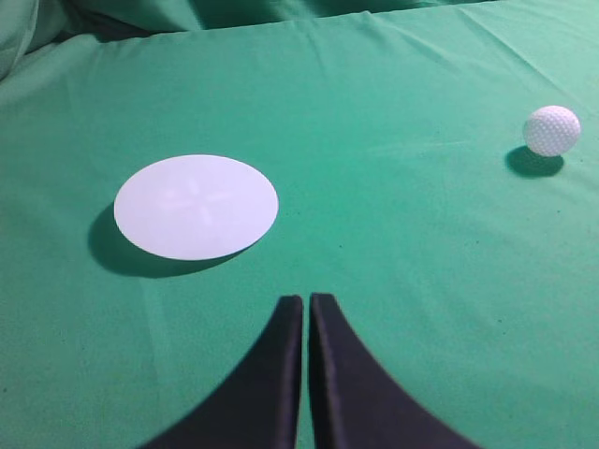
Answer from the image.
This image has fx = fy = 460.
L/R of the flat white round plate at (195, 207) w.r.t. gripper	left
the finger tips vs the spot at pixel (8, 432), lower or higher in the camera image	higher
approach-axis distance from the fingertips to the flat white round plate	0.218 m
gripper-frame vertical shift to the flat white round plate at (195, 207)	down by 0.049 m
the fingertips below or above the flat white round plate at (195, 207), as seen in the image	below
